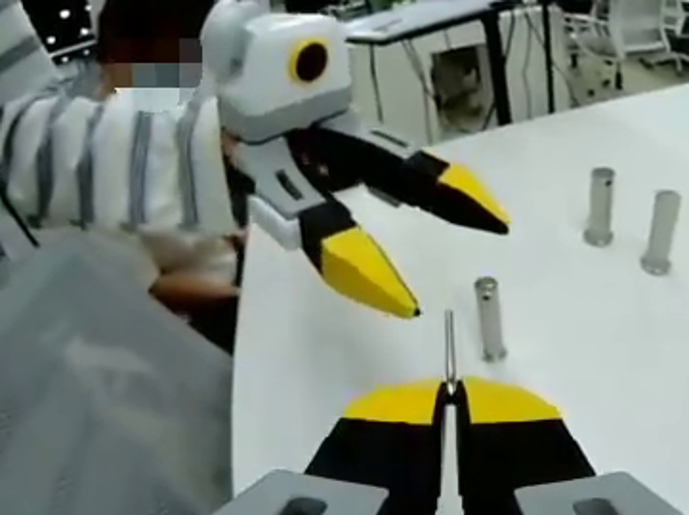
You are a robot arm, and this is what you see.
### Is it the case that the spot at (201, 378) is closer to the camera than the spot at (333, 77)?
No

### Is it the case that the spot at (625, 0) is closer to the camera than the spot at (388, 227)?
No

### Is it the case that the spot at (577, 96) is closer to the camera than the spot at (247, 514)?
No

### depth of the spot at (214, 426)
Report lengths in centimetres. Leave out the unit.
26.9

